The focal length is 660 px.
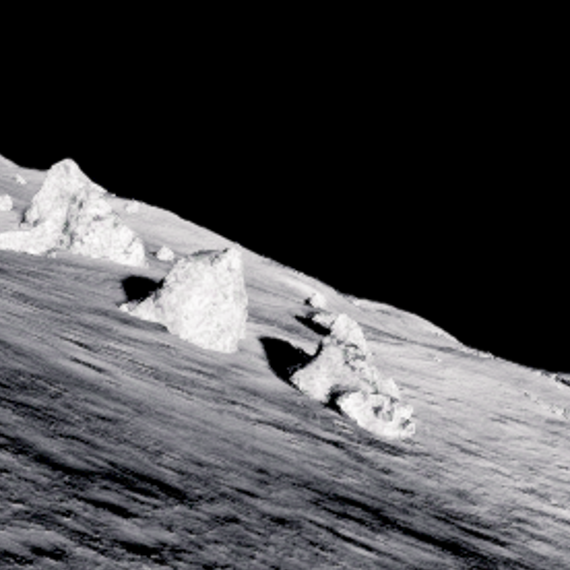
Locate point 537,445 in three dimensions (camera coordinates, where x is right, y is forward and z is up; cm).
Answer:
(1358, 3568, -868)

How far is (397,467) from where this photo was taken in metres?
21.7

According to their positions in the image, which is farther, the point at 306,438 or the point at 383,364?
the point at 383,364

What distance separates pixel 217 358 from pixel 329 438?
7.95 meters

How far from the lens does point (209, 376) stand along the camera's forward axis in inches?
938

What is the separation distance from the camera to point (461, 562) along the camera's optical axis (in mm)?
13864

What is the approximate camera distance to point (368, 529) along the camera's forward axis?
13.3 m

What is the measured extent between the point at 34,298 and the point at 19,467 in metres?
18.7

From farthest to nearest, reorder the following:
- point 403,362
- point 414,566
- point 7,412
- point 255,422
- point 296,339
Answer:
point 403,362 → point 296,339 → point 255,422 → point 414,566 → point 7,412

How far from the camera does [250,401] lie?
73.5 feet

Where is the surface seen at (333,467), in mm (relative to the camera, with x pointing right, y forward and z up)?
(1307, 17957, -4997)

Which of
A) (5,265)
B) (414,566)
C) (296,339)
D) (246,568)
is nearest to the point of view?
(246,568)

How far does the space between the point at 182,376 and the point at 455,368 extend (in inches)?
1216

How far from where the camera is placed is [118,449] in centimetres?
1133

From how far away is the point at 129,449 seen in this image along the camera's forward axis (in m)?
11.6

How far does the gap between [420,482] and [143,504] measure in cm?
1396

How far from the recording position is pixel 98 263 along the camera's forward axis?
1930 inches

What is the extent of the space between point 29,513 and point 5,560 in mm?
1295

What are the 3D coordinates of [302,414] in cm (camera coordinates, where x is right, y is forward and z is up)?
(62, 2373, -468)

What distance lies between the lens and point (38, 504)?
7.51 m

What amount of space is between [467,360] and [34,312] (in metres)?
39.0

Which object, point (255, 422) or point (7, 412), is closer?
point (7, 412)

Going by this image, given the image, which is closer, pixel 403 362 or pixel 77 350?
pixel 77 350
